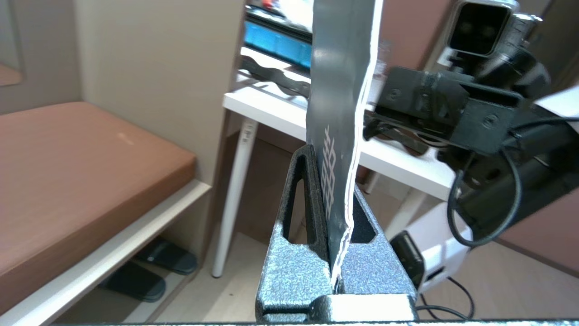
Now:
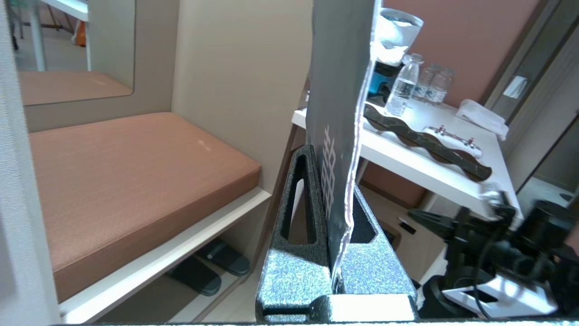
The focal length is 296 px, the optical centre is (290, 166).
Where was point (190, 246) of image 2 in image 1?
[116, 259]
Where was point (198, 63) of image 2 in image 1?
[107, 41]
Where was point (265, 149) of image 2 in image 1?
[199, 138]
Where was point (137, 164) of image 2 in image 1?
[36, 170]
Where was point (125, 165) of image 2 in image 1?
[18, 173]
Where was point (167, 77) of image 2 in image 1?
[71, 59]
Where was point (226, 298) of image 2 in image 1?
[174, 300]
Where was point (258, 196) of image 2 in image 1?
[196, 188]
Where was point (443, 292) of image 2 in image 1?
hidden
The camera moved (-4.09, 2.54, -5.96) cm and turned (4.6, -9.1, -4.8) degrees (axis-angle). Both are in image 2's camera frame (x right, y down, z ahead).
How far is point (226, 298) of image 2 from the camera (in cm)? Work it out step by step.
In image 1: (174, 300)
Lens distortion: small
With the camera's turn undone = (174, 300) rotated by (-4.6, 9.1, 4.8) degrees = (211, 314)
Shift in y = 314 - 298 = 16 px
Pixels from centre = 314 - 166 = 148 px
Depth = (focal length * move down - pixels from centre * move ahead) / shift = (296 * 2.54 - 148 * (-5.96)) / 16 = (751.84 - (-882.08)) / 16 = 1633.92 / 16 = 102.1 cm
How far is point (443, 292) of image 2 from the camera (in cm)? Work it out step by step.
In image 1: hidden, so can't triangulate
Estimated depth: about 50.1 cm
